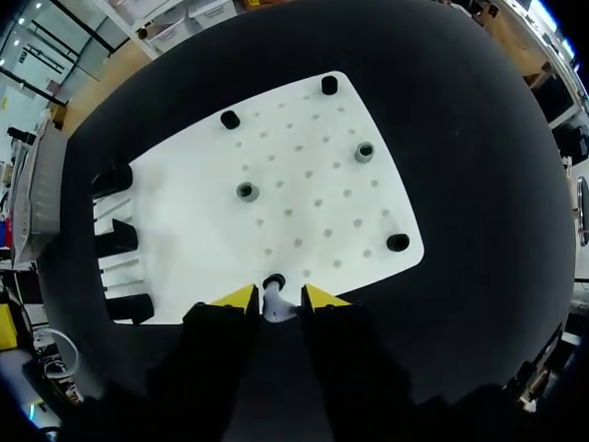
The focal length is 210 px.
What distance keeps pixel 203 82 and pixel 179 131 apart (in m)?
0.059

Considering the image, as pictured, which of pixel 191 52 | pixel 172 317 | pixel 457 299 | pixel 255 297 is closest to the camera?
pixel 255 297

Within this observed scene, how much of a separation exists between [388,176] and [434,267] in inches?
2.89

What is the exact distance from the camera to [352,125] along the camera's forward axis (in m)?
0.135

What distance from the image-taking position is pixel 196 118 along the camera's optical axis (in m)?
0.159

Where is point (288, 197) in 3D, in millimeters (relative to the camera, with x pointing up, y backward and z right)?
(15, -136, -4)

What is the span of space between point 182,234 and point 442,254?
0.631ft

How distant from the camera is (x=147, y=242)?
14.7 centimetres

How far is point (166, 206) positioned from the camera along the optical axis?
5.80 inches

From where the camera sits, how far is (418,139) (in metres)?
0.133

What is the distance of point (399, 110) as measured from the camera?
0.447 feet

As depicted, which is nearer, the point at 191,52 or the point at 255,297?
the point at 255,297

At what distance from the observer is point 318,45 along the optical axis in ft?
0.497

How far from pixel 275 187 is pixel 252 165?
24 millimetres

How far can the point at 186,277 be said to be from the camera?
0.139m

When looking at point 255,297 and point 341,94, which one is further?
point 341,94

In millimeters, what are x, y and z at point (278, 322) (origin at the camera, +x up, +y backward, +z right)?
(-70, -132, -10)

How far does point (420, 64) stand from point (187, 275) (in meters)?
0.283

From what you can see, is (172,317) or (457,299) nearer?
(457,299)

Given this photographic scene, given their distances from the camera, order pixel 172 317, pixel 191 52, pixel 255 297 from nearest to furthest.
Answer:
pixel 255 297 < pixel 172 317 < pixel 191 52

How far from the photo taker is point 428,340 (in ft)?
0.387

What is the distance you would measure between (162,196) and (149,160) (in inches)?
1.71

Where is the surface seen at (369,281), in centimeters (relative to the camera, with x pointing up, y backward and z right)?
(-3.9, -12.5, 4.8)
